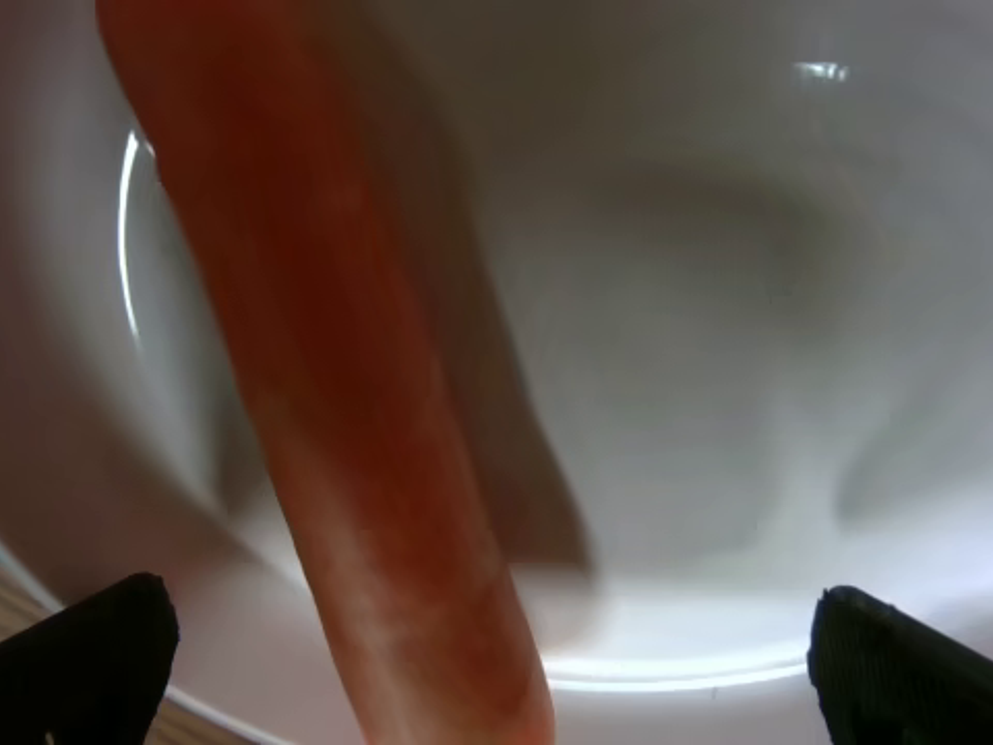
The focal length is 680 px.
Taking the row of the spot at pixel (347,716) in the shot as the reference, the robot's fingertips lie above it.
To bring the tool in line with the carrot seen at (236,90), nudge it left.
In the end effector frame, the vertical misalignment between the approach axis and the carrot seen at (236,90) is 0.068 m up.
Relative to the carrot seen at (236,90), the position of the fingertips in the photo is lower.
